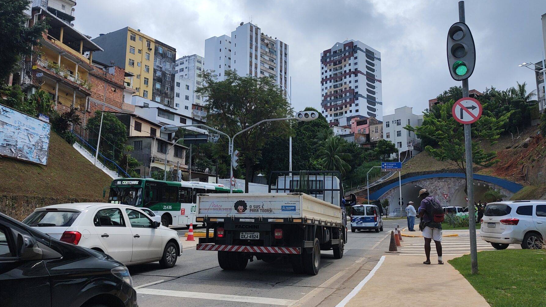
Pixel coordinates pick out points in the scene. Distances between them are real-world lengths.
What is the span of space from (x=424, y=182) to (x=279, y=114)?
38.3 m

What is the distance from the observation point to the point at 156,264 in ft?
36.3

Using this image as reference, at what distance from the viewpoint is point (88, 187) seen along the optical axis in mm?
30373

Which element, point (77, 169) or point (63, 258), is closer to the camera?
point (63, 258)

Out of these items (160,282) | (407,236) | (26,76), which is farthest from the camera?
(26,76)

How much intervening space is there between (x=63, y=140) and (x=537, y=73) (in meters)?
68.8

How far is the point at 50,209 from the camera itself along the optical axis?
8455mm

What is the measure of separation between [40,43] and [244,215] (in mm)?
32248

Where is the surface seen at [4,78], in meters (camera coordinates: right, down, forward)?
(-19.00, -5.32, 29.77)

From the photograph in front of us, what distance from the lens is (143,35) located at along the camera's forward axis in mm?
77733

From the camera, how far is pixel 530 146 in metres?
56.7

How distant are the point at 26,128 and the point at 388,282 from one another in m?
25.6

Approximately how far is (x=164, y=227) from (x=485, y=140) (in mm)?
79441

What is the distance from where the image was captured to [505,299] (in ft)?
20.4

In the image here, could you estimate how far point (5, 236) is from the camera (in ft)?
10.4

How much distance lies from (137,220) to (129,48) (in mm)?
71373

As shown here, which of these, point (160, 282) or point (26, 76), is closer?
point (160, 282)

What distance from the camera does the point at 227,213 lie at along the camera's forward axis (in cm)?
956

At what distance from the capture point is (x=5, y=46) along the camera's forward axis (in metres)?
28.6

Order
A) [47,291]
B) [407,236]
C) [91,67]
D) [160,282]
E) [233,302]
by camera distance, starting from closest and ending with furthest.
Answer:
[47,291] → [233,302] → [160,282] → [407,236] → [91,67]

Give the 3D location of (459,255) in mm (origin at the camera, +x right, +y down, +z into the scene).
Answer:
(5815, 3201, 13357)

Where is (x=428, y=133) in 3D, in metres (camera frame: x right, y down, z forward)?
(16.85, -2.18, 46.23)
